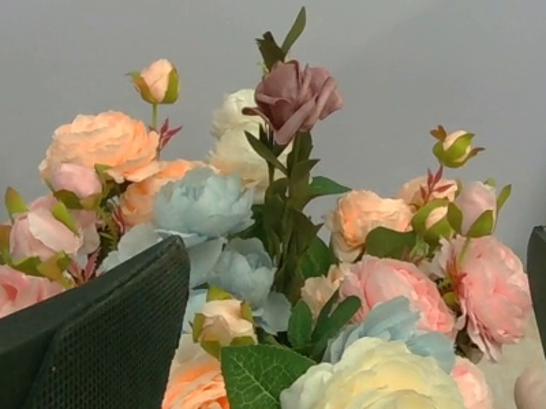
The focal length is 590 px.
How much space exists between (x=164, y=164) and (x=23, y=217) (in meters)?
0.164

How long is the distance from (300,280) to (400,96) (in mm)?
533

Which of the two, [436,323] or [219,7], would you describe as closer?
[436,323]

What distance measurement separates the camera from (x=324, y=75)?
347 millimetres

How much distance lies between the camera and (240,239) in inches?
15.85

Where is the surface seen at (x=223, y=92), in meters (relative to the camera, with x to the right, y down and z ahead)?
(-0.062, -0.147, 0.777)

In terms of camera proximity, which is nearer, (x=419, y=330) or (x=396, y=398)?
(x=396, y=398)

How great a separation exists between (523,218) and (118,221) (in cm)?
91.8

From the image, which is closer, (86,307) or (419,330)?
(86,307)

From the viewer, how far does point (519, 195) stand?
3.467ft

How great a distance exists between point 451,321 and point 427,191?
0.426 feet

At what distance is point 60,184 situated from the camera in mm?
354

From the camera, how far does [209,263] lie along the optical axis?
353 mm

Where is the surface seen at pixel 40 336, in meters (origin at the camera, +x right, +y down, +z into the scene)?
(-0.032, 0.018, 0.090)

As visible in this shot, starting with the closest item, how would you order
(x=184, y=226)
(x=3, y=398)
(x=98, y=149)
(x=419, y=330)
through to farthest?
(x=3, y=398) < (x=419, y=330) < (x=184, y=226) < (x=98, y=149)

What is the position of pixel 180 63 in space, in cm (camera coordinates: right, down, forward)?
(-11.0, -17.4, 74.1)

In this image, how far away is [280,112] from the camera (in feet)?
1.092

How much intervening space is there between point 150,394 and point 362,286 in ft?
0.693

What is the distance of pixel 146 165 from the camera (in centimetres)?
39.6

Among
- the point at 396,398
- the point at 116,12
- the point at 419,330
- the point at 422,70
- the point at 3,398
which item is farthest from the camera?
the point at 422,70

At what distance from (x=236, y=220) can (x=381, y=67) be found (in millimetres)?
538

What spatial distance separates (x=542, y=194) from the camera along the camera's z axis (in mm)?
1074

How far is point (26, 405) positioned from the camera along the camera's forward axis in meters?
0.083
